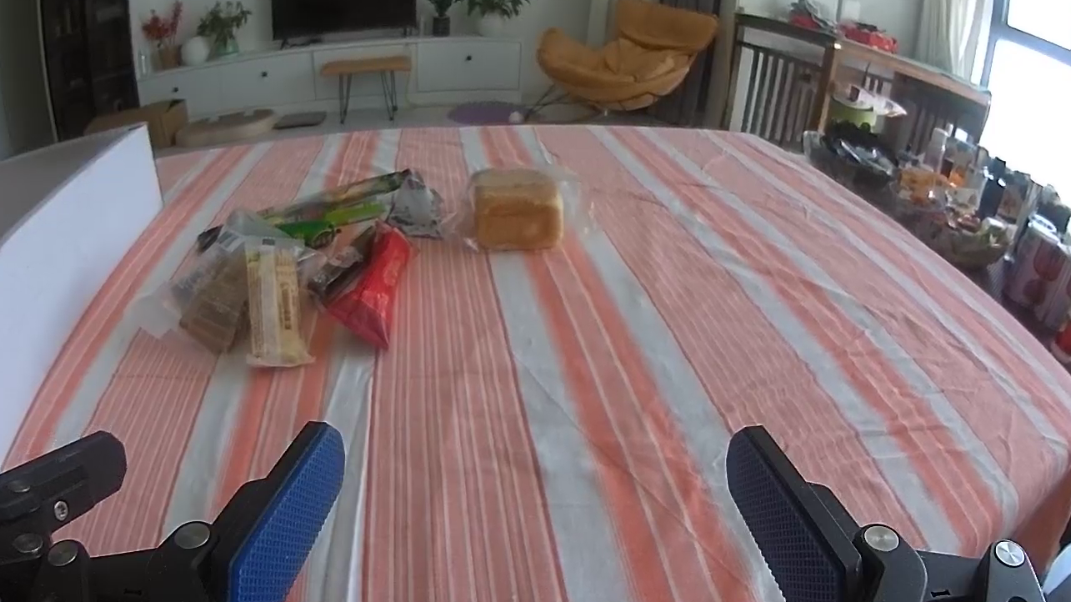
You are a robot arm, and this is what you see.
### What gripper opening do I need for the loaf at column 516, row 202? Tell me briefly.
That'd be about 2.8 inches.

